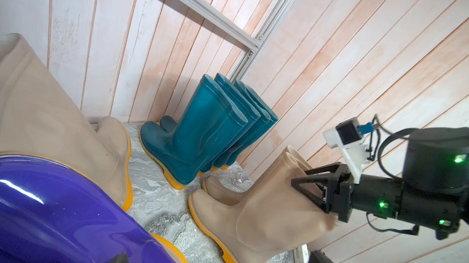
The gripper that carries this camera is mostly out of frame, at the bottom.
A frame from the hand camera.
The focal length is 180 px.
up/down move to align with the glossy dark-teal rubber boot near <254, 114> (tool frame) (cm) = down: 3.9
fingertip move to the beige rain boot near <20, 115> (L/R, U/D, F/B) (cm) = left: 19.6; up: 3.9; forward: 11.8
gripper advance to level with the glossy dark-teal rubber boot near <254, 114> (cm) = 40.9
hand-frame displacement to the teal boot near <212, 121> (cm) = left: 1.3; down: 4.3; forward: 36.6
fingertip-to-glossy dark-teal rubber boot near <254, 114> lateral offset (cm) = right: 9.5
